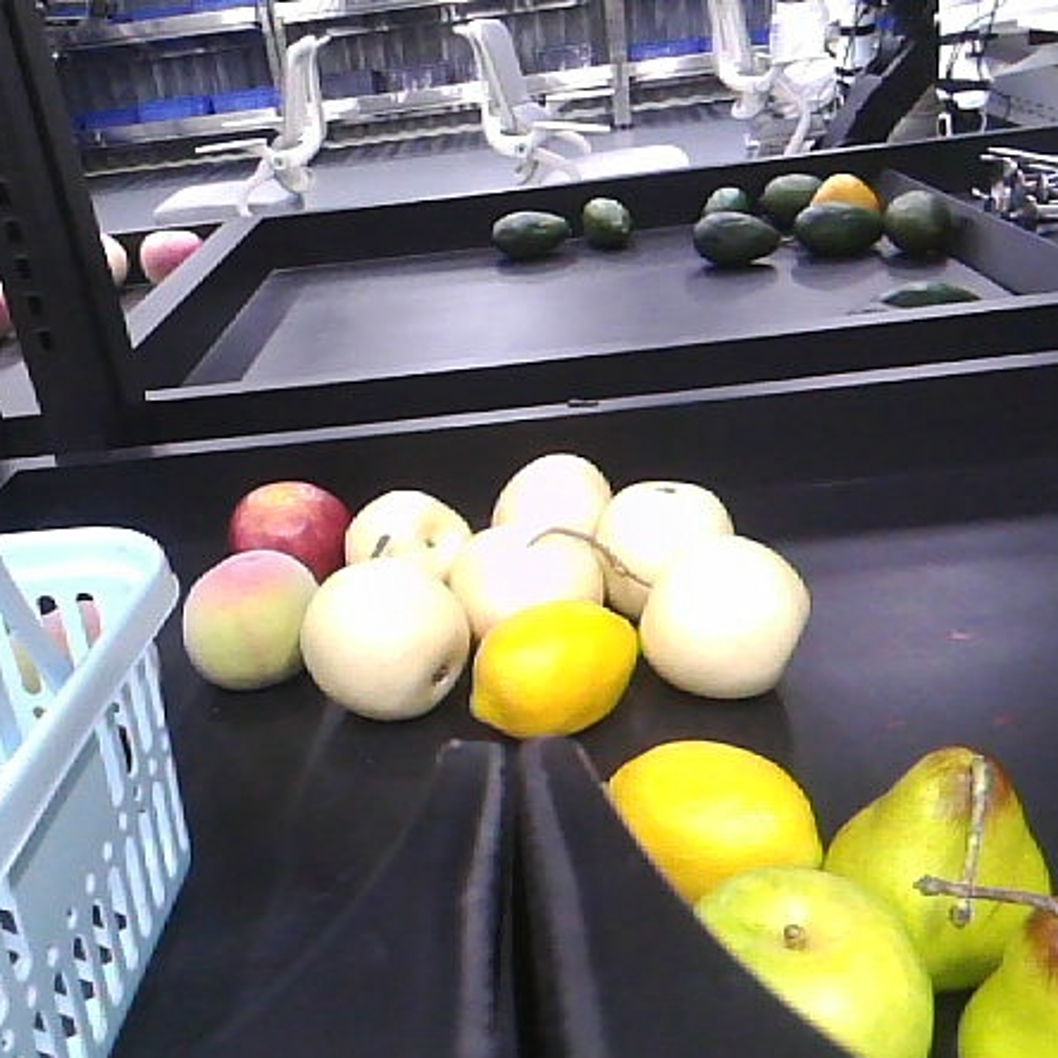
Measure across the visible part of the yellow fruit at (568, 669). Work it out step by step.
True size ~ 7.9 cm
Endpoints: (473, 669), (632, 669)
Size in the image = 632 - 473 = 159 px
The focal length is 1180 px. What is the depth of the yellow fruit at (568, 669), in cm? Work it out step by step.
Distance = focal length * true size / size in the image = 1180 * 7.9 / 159 = 58.6 cm
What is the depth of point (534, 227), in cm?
146.3
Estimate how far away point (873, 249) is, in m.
1.342
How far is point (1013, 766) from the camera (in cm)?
52.6
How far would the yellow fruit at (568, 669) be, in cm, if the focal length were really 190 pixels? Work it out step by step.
Distance = focal length * true size / size in the image = 190 * 7.9 / 159 = 9.4 cm
